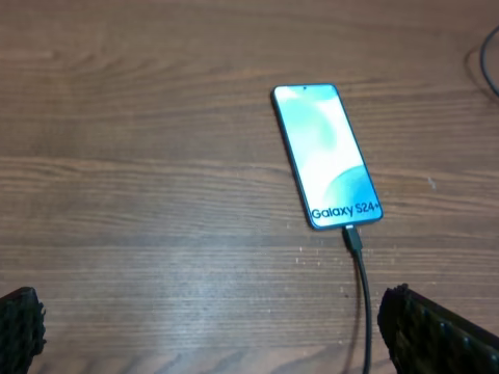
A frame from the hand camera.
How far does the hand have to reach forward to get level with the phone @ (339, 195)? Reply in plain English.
The approach-axis offset between the TCP and the phone is 0.210 meters.
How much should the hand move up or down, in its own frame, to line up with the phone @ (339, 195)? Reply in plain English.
For the arm to point straight at the phone @ (339, 195), its up/down shift in the tool frame is 0.074 meters down.
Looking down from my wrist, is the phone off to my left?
no
